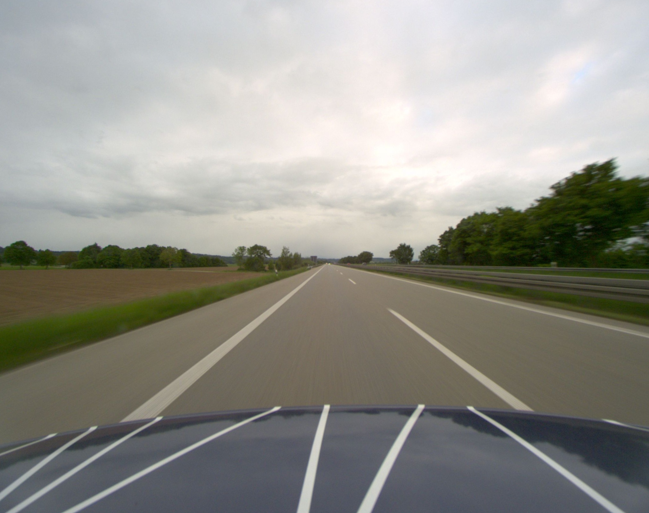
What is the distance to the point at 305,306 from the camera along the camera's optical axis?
427 inches

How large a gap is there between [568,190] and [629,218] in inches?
241

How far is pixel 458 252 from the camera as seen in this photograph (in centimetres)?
5889

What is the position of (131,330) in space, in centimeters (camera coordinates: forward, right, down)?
(726, -500, 193)

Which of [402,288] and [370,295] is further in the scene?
[402,288]

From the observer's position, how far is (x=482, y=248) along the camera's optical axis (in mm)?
47697

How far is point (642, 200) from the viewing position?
79.7ft

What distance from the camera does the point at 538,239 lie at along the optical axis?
129 feet

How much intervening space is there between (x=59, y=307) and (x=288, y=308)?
26.1m

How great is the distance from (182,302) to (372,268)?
41.2m

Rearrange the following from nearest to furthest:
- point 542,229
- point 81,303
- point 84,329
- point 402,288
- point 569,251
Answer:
point 84,329, point 402,288, point 81,303, point 542,229, point 569,251

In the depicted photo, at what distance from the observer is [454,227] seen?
6631cm

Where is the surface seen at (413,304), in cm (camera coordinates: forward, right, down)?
(1020, 331, 178)

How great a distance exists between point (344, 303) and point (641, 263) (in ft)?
269

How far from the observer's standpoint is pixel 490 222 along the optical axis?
48.4m

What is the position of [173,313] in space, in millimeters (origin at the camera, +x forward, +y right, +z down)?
(9102, -4892, 1875)

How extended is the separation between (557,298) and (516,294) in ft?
4.82

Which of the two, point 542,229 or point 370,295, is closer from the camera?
point 370,295

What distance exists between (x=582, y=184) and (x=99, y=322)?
135 feet

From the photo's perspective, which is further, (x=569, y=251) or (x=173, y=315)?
(x=569, y=251)

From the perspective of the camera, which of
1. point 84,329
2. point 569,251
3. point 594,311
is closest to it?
point 84,329

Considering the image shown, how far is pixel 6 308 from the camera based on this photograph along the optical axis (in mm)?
23789

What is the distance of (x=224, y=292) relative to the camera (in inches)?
563
